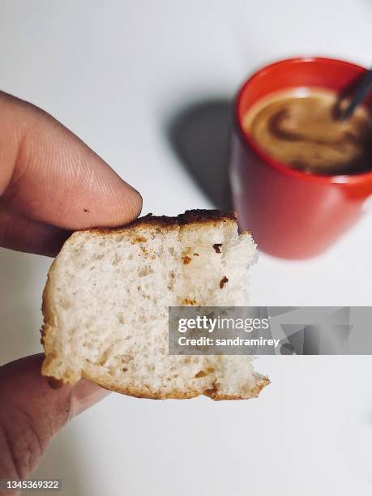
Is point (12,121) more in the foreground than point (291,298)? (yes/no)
yes
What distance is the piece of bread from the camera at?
From the viewpoint of this photo, the piece of bread is 16 cm away.
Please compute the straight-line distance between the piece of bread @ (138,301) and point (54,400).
From the piece of bread @ (138,301) to point (54,400) it is 3 cm.
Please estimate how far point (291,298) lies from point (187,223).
Measured in 3D, the distance from point (291,298) to point (187,223) is 4 cm.
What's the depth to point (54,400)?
In this image, the depth of point (54,400) is roughly 17 cm.
